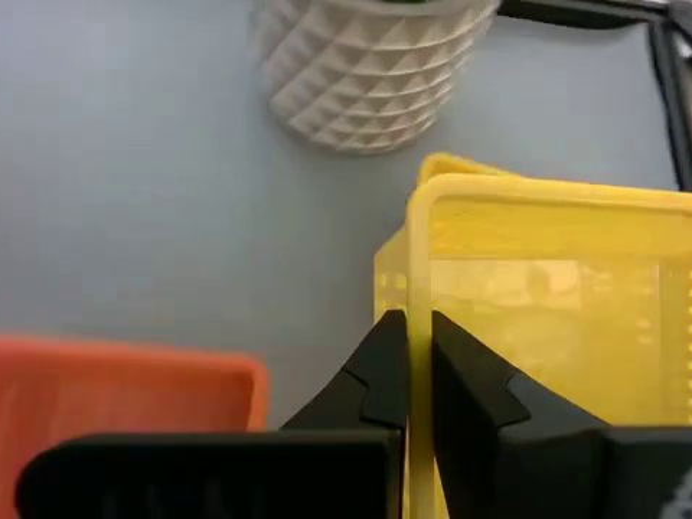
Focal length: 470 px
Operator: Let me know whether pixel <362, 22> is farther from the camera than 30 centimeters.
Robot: no
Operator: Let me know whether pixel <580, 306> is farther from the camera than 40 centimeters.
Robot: no
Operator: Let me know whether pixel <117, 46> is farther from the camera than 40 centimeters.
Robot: no
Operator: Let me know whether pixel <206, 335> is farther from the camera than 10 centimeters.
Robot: yes
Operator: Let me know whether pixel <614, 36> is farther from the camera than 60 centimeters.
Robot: no
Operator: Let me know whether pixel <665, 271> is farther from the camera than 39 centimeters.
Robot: no
